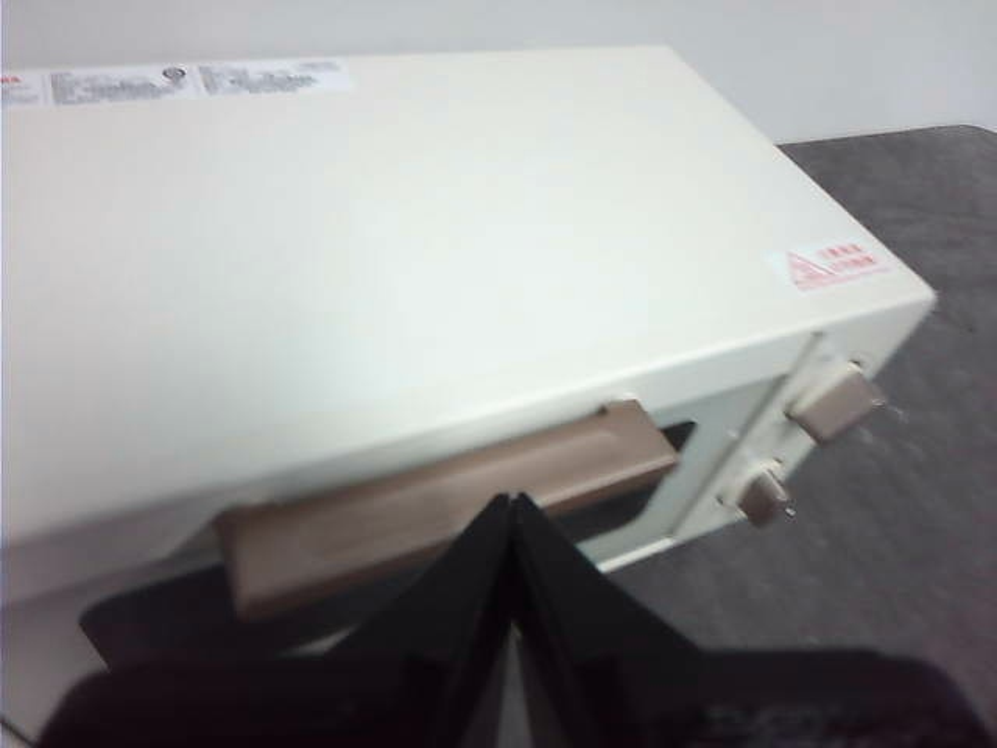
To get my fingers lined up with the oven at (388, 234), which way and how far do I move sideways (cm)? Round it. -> left by 4 centimetres
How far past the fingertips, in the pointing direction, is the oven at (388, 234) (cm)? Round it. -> ~14 centimetres
